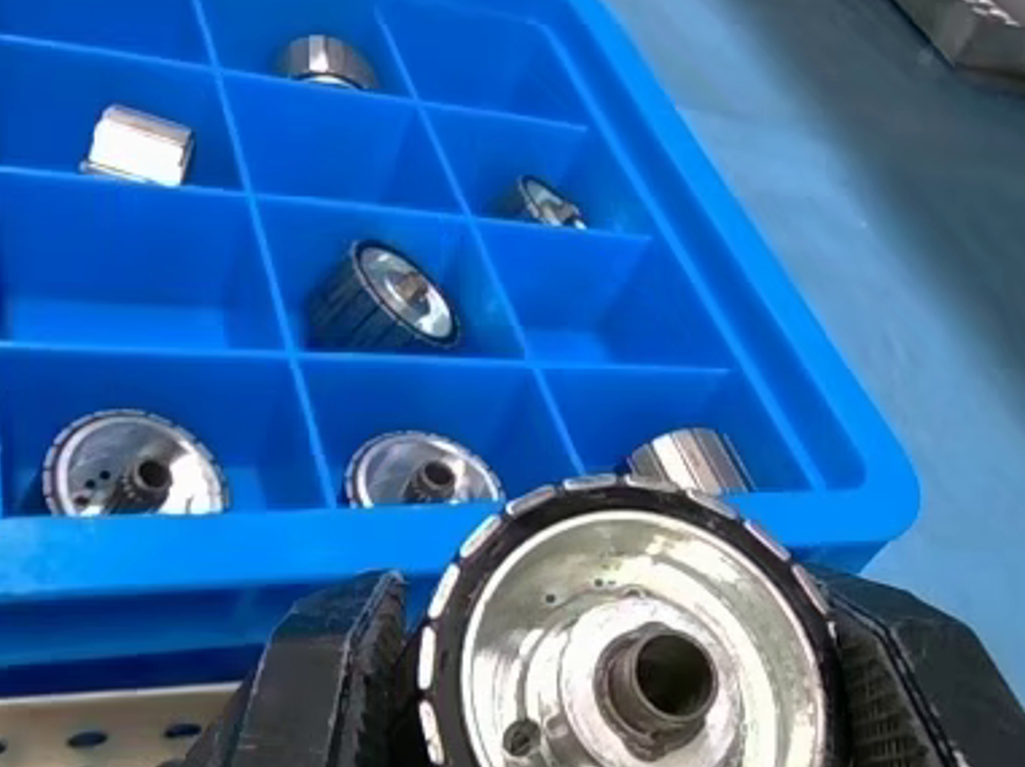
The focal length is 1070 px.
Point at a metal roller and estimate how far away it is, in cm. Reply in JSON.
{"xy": [622, 741], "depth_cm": 7.7}
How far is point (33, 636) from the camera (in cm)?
15.0
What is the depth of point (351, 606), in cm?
8.5
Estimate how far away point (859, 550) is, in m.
0.214
